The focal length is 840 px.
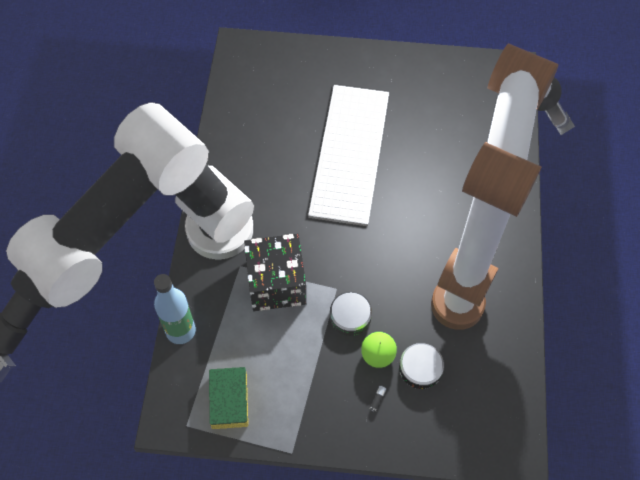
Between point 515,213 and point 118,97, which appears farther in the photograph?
point 118,97

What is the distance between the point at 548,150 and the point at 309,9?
3.164 ft

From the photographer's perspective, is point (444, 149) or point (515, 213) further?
point (444, 149)

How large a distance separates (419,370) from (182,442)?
18.62 inches

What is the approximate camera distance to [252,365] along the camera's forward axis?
166.5 cm

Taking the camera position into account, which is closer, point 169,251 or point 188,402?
point 188,402

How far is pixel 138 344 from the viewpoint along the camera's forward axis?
2358mm

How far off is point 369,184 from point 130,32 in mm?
1422

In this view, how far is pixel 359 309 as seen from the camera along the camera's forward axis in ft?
5.53

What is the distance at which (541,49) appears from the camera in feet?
9.40

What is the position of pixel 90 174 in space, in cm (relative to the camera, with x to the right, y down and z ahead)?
(-71.5, -20.4, 262.1)

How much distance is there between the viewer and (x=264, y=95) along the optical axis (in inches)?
77.96

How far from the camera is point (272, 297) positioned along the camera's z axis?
1672 millimetres

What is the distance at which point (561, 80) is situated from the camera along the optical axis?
9.199ft

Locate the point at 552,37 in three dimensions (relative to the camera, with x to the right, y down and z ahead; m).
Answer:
(0.799, -0.696, 2.891)

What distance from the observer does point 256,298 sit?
5.462 ft

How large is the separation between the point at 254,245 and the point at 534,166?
65.5 centimetres
